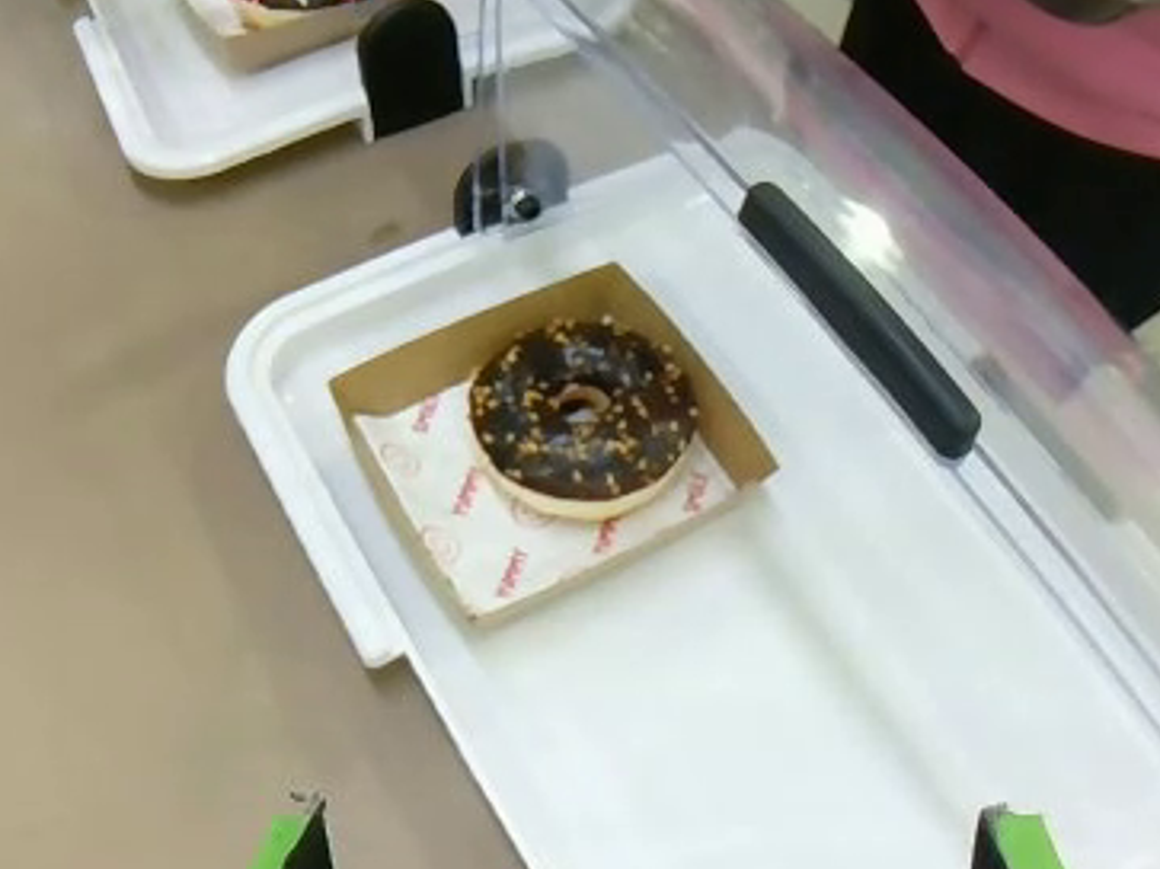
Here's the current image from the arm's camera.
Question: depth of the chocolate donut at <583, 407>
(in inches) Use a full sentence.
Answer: Along the camera's viewing axis, the chocolate donut at <583, 407> is 18.8 in out.

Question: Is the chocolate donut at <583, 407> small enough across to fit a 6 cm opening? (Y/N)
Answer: N

